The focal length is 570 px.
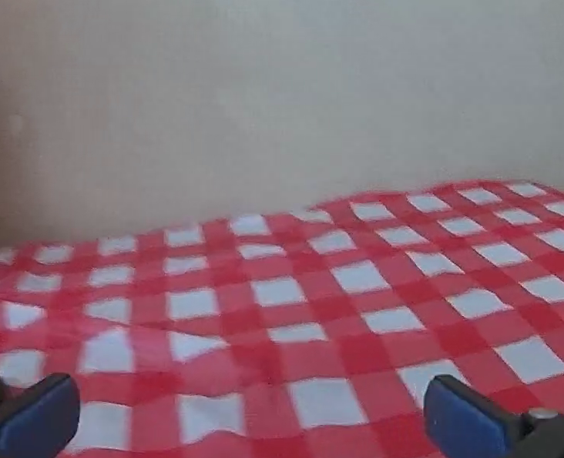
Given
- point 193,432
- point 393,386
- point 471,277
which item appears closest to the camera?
point 193,432

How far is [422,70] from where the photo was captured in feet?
1.68

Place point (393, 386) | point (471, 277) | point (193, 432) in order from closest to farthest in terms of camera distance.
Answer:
point (193, 432) → point (393, 386) → point (471, 277)

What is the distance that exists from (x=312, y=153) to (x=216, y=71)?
113mm

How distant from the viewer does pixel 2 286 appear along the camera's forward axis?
383mm

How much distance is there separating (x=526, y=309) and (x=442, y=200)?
20.5 centimetres

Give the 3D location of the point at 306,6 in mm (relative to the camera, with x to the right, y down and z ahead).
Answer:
(22, -194, 475)

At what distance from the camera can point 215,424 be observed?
24.1 centimetres

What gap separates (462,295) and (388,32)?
27.0cm

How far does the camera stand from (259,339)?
308 millimetres

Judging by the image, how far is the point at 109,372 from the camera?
281 mm

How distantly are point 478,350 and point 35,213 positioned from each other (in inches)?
15.19

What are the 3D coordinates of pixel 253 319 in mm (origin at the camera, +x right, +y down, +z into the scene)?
(-16, 52, 330)

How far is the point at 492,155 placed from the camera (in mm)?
551

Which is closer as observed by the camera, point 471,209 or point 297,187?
point 471,209

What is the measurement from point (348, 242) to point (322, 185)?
116 mm

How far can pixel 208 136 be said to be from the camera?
1.616 feet

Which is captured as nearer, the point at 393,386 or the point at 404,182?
the point at 393,386

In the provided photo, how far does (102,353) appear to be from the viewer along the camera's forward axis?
0.30 metres

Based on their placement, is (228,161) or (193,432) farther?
(228,161)

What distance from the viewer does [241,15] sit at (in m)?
0.47

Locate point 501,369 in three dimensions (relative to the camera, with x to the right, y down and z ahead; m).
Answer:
(0.109, 0.068, 0.263)

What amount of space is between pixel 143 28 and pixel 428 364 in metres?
0.35
